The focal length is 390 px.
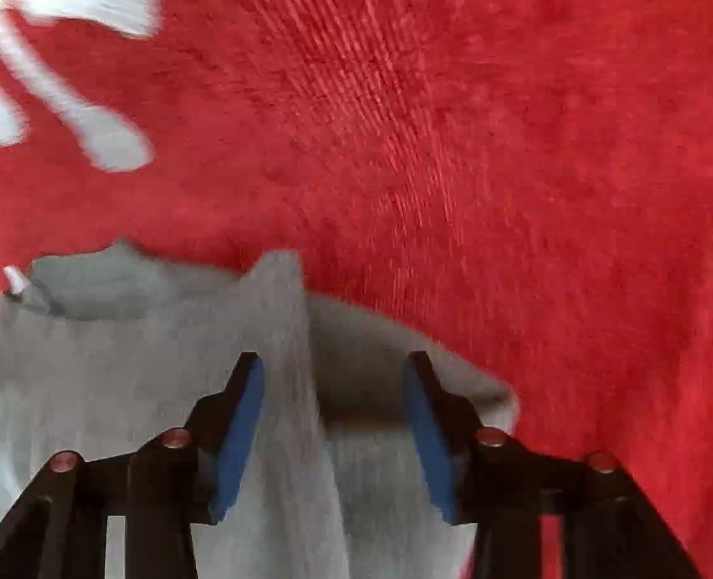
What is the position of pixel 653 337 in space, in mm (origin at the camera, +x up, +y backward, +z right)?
(-21, -116, 114)

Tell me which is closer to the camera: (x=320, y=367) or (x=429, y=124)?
(x=429, y=124)

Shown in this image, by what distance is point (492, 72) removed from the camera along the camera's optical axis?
0.293 feet

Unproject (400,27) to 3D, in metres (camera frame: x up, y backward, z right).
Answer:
(0.067, -0.083, 0.013)

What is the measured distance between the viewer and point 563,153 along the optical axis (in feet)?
0.339

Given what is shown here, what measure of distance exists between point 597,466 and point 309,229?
0.415 ft

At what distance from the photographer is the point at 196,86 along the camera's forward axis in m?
0.101

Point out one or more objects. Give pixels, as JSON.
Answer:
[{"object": "grey garment", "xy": [118, 372]}]

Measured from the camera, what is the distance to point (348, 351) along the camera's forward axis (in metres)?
0.150

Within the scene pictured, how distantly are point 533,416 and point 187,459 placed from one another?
0.120m

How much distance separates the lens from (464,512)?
7.1 centimetres

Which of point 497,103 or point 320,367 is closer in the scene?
point 497,103

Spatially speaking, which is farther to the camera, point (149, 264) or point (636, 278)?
point (149, 264)

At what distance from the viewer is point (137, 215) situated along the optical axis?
15.7 cm

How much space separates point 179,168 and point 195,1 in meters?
0.067

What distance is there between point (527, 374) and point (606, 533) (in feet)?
0.274

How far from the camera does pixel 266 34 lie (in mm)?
88

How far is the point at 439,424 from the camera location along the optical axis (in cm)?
9.2
